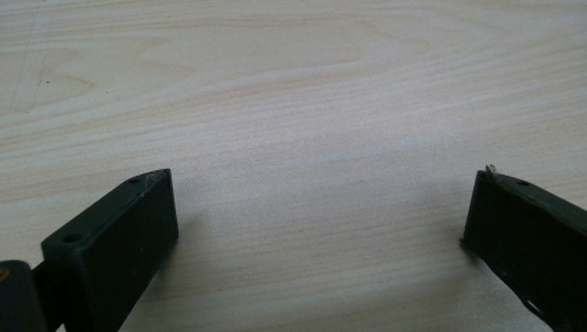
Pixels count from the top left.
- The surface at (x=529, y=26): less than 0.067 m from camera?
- No
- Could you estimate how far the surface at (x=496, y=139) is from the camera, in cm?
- Approximately 11 cm.
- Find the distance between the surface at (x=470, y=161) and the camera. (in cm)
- 11 cm from the camera.
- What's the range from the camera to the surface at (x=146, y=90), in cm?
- It's roughly 13 cm from the lens.
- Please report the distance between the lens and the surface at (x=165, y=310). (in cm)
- The surface at (x=165, y=310) sits about 9 cm away.
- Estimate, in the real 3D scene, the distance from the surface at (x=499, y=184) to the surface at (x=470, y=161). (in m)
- It comes to 0.04 m.
